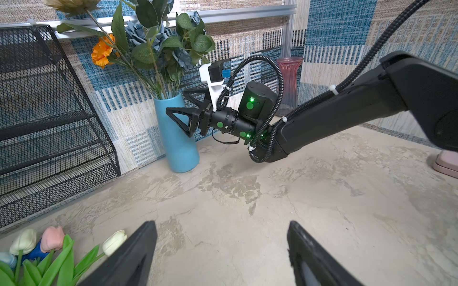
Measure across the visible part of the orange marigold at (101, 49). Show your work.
Actual size ≈ 4.5 cm
Endpoints: (92, 49), (112, 51)
Apparent size = √((112 − 92)² + (51 − 49)²) = 20 px
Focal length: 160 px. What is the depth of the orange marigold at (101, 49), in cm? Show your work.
Distance from the camera = focal length × actual size ÷ apparent size = 160 × 4.5 ÷ 20 = 36.0 cm
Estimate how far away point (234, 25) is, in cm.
59.2
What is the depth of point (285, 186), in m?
0.411
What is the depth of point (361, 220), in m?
0.322
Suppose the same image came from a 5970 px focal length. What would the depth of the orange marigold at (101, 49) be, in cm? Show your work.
Distance from the camera = focal length × actual size ÷ apparent size = 5970 × 4.5 ÷ 20 = 1343.2 cm
